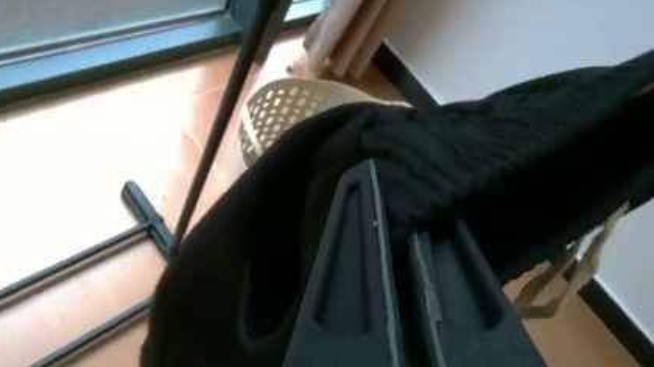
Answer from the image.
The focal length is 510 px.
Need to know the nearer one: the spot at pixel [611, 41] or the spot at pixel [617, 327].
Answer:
the spot at pixel [611, 41]
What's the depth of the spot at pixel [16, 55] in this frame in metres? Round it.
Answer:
1.3m
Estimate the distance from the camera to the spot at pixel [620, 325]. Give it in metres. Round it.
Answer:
1.6m
